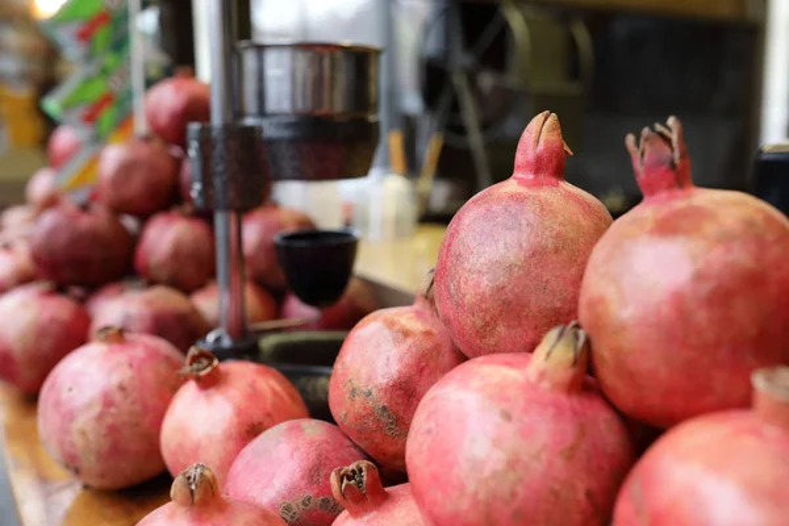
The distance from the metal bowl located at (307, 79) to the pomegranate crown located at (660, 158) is 44 cm.
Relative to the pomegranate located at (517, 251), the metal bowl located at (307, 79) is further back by 33 cm.
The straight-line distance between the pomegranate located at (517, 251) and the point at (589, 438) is 11 cm.
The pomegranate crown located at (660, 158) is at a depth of 53 cm.
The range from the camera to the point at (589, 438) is 52 cm.
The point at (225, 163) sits 91 cm from the camera.
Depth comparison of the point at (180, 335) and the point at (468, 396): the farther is the point at (180, 335).
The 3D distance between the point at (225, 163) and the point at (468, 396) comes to 43 cm.
